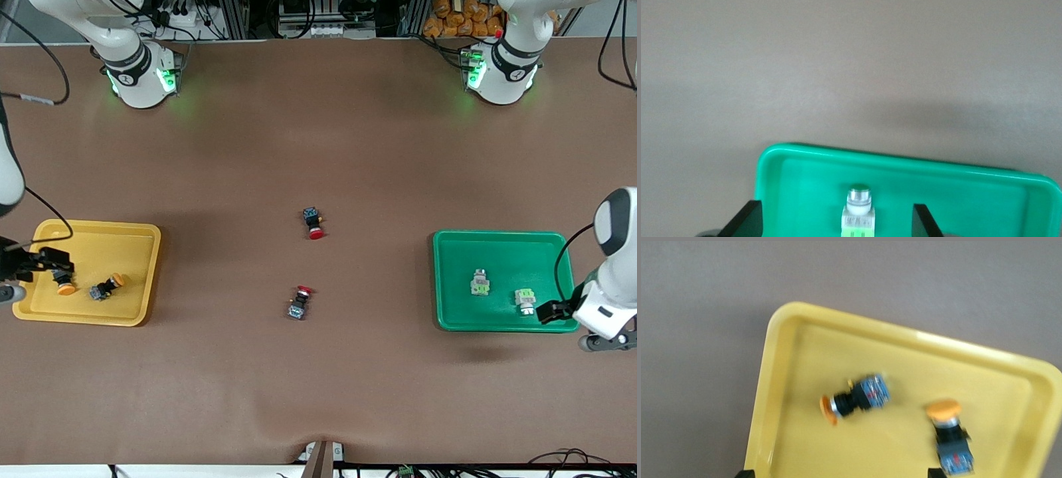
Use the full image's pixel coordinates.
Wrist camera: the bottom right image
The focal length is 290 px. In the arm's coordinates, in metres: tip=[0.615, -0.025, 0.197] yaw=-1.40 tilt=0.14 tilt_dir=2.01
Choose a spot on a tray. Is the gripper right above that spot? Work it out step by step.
Tray: at (792, 336)
Spot straight below the gripper: (869, 398)
Offset right in the image: about -0.095 m
Offset up in the image: about 0.068 m
Image right, in the arm's axes = (cos(yaw), sin(yaw)) = (cos(-1.40), sin(-1.40)) = (0.170, -0.985)
Image up, in the arm's axes = (-sin(yaw), cos(yaw)) = (0.985, 0.170)
Move = offset right * image right + offset up * image up = -0.095 * (0.170, -0.985) + 0.068 * (0.985, 0.170) = (0.051, 0.105) m
New position = tip + move = (0.615, -0.025) + (0.051, 0.105) = (0.666, 0.080) m
Length of the move = sqrt(0.051^2 + 0.105^2) = 0.117 m
Lined up (within 0.02 m)? 0.117 >= 0.02, so no
